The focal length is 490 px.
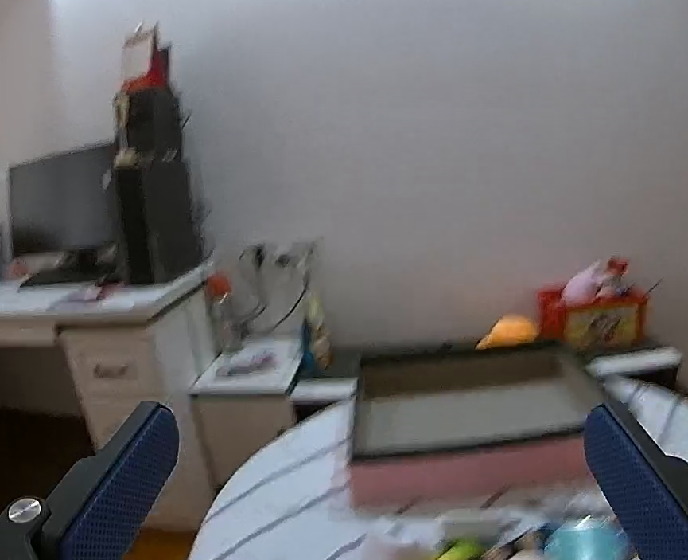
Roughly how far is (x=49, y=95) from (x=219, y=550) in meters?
1.896

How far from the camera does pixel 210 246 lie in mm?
1656

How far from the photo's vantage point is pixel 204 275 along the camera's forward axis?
1.545 metres

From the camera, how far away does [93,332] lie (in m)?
1.172

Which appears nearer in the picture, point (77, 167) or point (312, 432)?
point (312, 432)

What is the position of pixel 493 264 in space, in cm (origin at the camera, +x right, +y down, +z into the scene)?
(49.6, -5.1, 157.7)

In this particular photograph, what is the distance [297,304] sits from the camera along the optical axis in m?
1.639

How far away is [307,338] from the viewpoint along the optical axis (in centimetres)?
148.5

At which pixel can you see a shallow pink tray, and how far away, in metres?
(469, 416), 0.550 metres

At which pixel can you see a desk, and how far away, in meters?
(68, 311), 1.171 meters

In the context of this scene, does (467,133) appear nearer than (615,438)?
No

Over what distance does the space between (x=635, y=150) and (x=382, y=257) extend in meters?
0.971

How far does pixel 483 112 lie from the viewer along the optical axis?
147.8 cm

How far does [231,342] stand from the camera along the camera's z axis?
1587mm

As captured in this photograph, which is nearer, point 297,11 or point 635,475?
point 635,475

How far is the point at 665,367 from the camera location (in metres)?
1.211

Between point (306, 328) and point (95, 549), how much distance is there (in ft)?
4.632

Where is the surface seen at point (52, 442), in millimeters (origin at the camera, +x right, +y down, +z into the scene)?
(-1308, 729, 1827)

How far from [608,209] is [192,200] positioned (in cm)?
141.7
